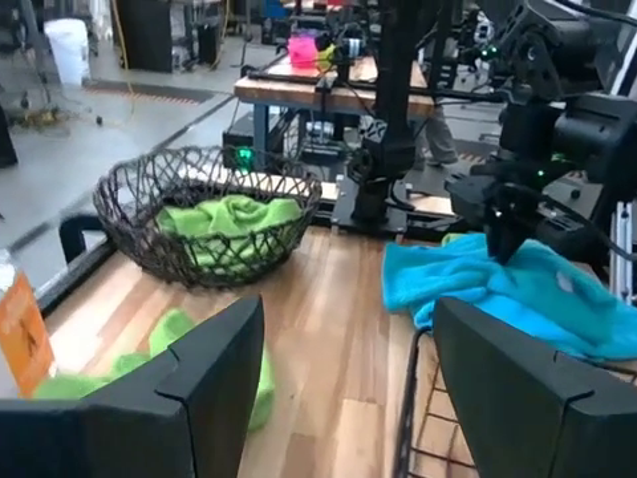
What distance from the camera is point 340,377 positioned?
1.540 ft

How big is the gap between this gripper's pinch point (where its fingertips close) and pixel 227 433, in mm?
44

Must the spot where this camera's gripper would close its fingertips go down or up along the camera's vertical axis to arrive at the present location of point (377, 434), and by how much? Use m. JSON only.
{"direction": "down", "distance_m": 0.168}

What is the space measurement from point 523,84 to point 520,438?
0.459 metres

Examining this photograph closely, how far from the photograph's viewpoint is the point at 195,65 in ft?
18.852

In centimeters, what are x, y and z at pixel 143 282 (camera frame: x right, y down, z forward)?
(-24.1, 6.0, 58.9)

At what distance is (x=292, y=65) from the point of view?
2.017 metres

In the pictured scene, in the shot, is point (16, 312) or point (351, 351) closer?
point (16, 312)

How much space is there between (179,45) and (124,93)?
120.6 centimetres

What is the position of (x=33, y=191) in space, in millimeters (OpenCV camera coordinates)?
(-1810, -299, 2695)

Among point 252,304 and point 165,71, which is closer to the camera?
point 252,304

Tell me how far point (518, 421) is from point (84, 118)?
4555 millimetres

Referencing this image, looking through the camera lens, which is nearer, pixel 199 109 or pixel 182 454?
pixel 182 454

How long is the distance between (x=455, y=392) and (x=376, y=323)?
0.462 metres

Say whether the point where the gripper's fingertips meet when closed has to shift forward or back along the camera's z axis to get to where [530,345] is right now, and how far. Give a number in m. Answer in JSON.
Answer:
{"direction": "back", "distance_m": 0.032}

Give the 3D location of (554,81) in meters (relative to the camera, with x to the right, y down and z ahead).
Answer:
(0.225, -0.151, 0.411)

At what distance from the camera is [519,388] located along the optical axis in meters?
0.071

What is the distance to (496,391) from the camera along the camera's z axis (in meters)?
0.078

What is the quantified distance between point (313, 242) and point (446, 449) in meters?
0.385

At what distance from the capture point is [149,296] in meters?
0.562

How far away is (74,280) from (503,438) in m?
0.606

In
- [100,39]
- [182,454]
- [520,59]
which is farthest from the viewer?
[100,39]

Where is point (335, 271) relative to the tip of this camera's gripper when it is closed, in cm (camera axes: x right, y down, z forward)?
(1.5, 2.9, 53.3)

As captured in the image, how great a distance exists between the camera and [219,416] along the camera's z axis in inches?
2.79

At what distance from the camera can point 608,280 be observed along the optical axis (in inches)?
25.75

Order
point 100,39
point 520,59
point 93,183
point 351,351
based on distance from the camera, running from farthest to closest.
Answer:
point 100,39, point 93,183, point 351,351, point 520,59

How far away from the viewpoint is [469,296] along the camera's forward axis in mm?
516
